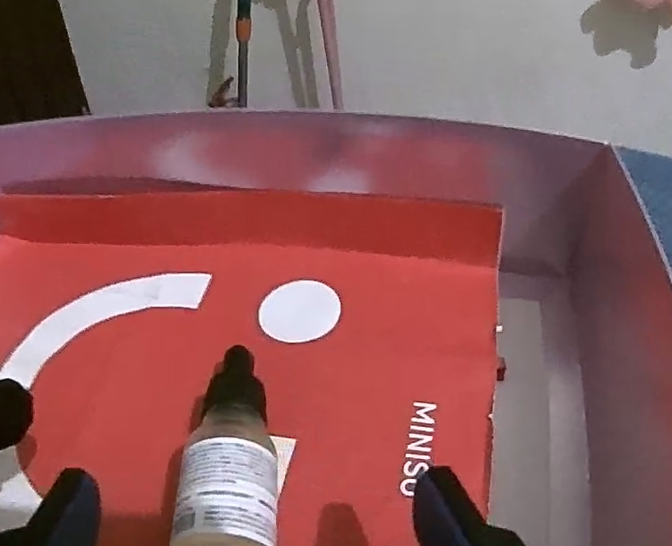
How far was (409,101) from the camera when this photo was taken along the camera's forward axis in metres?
1.274

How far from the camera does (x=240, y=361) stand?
0.183m

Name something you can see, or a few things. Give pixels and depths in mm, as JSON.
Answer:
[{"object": "dropper bottle", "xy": [227, 492], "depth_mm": 126}, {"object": "box", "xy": [657, 340], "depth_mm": 128}]

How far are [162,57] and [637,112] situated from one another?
1.191m

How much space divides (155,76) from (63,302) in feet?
4.306

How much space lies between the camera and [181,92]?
138.8 centimetres

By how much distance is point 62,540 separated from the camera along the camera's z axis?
0.078 metres

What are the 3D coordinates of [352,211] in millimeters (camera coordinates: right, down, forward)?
(7, -25, 224)

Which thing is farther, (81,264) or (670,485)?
(81,264)

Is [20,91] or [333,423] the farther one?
[20,91]

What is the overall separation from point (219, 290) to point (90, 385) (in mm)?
67

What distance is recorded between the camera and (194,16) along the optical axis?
122.9 cm

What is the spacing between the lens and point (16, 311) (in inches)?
8.78

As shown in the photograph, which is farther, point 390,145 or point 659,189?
point 659,189

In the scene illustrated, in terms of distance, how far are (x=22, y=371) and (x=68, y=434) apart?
4.3 cm

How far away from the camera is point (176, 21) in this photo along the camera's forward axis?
1.243 meters

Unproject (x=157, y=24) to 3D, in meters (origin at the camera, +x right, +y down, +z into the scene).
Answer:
(-0.433, -0.652, 1.260)

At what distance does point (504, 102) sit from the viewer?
1213mm
